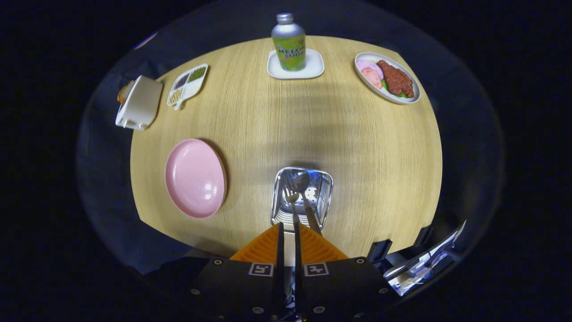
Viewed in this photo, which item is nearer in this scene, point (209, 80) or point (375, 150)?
point (375, 150)

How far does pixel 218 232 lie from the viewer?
0.311 meters

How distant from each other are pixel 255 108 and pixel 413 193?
1.426 feet

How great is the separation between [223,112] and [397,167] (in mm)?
417

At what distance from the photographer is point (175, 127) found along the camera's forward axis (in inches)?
12.33

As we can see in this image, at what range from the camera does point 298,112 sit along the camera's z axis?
276 mm

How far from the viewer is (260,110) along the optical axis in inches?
11.21

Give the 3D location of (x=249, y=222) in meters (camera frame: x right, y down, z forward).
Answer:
(-0.092, 0.145, 0.300)

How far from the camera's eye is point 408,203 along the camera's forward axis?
0.257 meters

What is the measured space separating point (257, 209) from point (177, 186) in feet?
0.771

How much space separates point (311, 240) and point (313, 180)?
6.77 inches

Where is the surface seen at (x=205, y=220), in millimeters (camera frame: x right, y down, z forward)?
(-221, 160, 313)

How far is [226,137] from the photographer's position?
11.66 inches

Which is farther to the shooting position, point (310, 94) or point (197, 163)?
point (197, 163)

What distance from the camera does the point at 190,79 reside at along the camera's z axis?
0.961 feet

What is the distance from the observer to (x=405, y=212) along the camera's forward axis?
259 mm

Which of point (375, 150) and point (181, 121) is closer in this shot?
point (375, 150)

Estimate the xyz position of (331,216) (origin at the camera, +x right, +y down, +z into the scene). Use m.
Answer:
(0.086, 0.119, 0.280)

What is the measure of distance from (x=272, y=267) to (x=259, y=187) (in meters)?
0.238

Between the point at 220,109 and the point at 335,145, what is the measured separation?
0.909 feet

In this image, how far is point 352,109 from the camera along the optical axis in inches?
10.31
